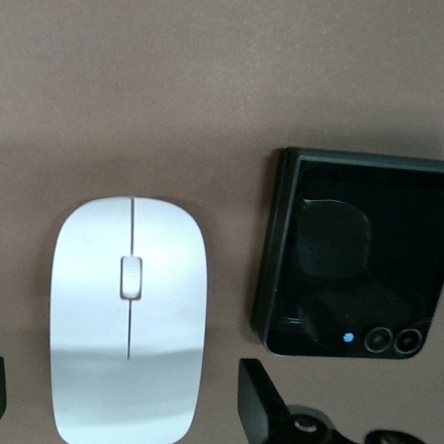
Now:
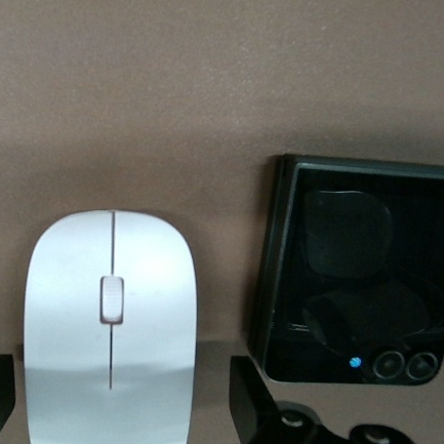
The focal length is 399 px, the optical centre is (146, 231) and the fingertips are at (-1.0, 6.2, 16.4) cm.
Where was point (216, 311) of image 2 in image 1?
[223, 291]
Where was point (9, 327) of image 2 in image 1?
[33, 304]
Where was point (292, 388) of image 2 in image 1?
[292, 361]
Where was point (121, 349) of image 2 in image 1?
[139, 322]
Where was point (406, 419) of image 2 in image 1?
[393, 391]
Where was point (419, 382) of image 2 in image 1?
[406, 356]
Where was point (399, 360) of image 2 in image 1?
[387, 336]
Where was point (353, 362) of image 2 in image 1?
[346, 337]
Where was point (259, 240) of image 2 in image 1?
[263, 226]
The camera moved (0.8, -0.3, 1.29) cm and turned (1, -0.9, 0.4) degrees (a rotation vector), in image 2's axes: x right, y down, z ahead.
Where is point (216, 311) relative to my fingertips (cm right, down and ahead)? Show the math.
Match in image 1: (223, 291)
Lens distortion: small
Without the rotation = (223, 291) rotated by (-1, 0.9, -0.4) degrees = (230, 298)
Parallax in x = 230 − 216 = 14 px
Pixels from centre = 230 − 146 = 84 px
Depth = (focal length × move right − pixels from centre × move ahead) / parallax = (399 × 0.8 − 84 × 1.29) / 14 = (319.2 − 108.36) / 14 = 210.84 / 14 = 15.1 cm
Right of the camera = (x − centre x) × depth / focal length = (216 − 146) × 15.1 / 399 = 2.6 cm
Down from the camera = (y − centre y) × depth / focal length = (311 − 231) × 15.1 / 399 = 3.0 cm
From the fingertips = (right, down, depth) − fingertips = (2.6, 3.0, 15.1) − (-1.0, 6.2, 16.4) = (3.6, -3.2, -1.3) cm
Between the fingers? no
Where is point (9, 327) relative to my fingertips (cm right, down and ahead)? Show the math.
Match in image 1: (33, 304)
Lens distortion: small
Without the rotation = (33, 304) rotated by (-1, 0.9, -0.4) degrees = (40, 312)
Parallax in x = 40 − 9 = 31 px
Pixels from centre = 40 − 146 = -106 px
Depth = (focal length × move right − pixels from centre × move ahead) / parallax = (399 × 0.8 − (-106) × 1.29) / 31 = (319.2 − (-136.74)) / 31 = 455.94 / 31 = 14.7 cm
Right of the camera = (x − centre x) × depth / focal length = (9 − 146) × 14.7 / 399 = -5.0 cm
Down from the camera = (y − centre y) × depth / focal length = (327 − 231) × 14.7 / 399 = 3.5 cm
From the fingertips = (right, down, depth) − fingertips = (-5.0, 3.5, 14.7) − (-1.0, 6.2, 16.4) = (-4.0, -2.7, -1.7) cm
Between the fingers? no
